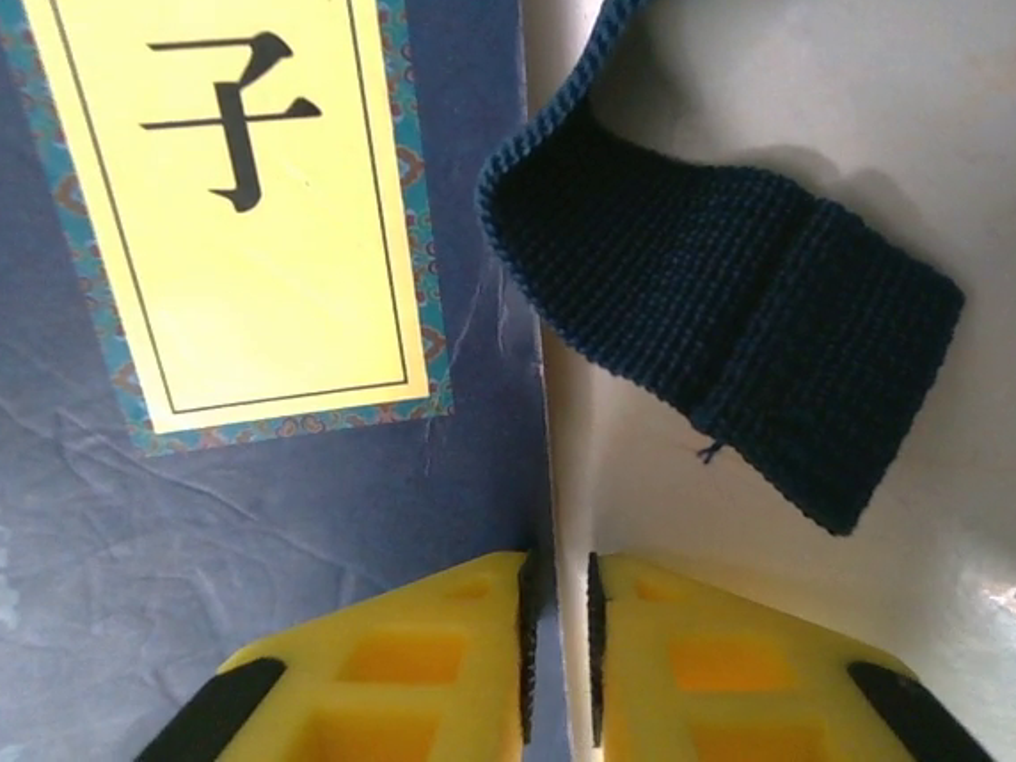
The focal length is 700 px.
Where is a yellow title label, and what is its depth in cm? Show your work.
Position in the image: (210, 43)
Edge pixels: (77, 171), (391, 129)
Size in pixels = sqrt((391 - 77)^2 + (171 - 129)^2) = 317 px
Real size ≈ 3.2 cm
Depth = focal length * real size / size in pixels = 700 * 3.2 / 317 = 7.1 cm
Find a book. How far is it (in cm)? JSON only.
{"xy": [265, 389], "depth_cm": 8.0}
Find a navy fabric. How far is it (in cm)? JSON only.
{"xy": [727, 290], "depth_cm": 6.2}
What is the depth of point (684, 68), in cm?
6.2
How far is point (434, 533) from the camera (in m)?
0.089
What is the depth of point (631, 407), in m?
0.078
